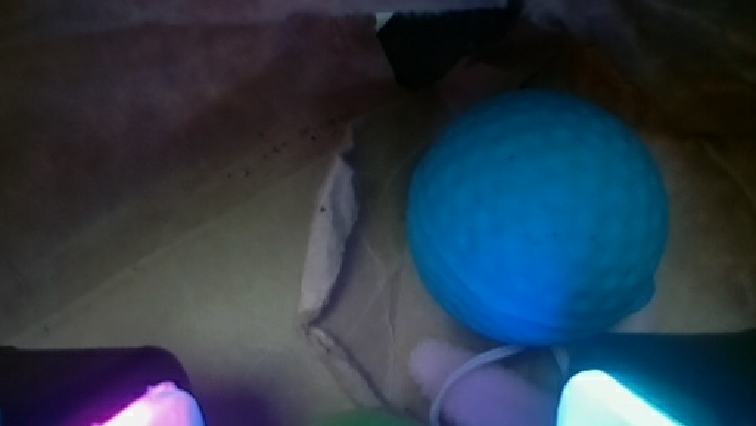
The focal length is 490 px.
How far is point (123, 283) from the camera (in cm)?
9.5
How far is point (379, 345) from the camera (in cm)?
8.8
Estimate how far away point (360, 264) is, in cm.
9.1
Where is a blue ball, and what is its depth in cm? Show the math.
Pixel: (537, 196)
Edges: (408, 218), (666, 218)
Span in pixels = 666 - 408 = 258 px
Physical span ≈ 3.8 cm
Distance = focal length · physical span / span in pixels = 490 · 3.8 / 258 = 7.2 cm
